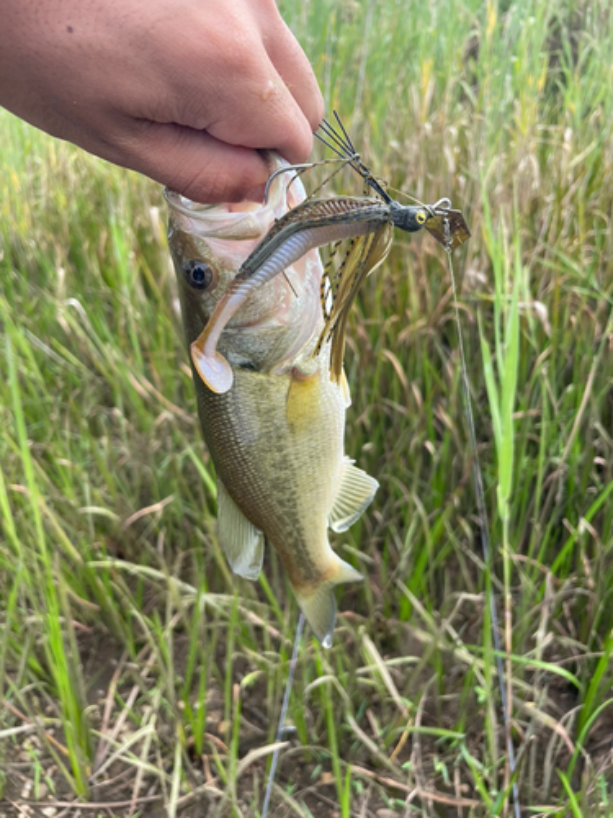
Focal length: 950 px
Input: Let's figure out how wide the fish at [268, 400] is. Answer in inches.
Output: 2.6 inches
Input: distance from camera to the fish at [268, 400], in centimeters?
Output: 41.3 centimeters
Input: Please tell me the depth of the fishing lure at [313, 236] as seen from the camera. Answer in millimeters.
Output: 336 millimeters
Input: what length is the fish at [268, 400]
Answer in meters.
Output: 0.195 meters
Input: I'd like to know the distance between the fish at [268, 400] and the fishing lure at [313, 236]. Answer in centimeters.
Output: 9.8 centimeters
